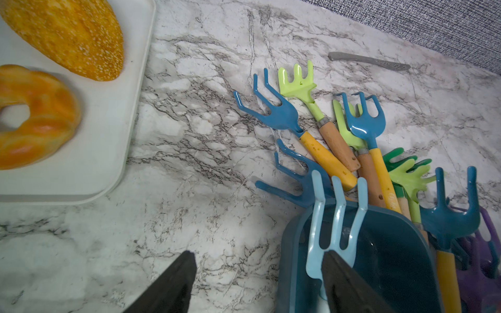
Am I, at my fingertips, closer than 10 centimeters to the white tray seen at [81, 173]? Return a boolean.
false
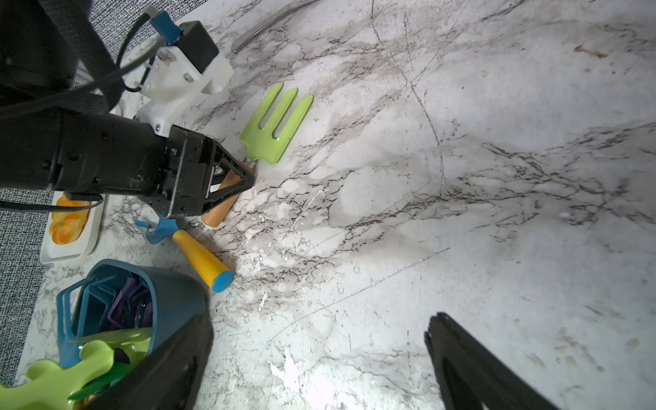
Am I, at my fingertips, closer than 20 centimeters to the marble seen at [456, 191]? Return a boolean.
true
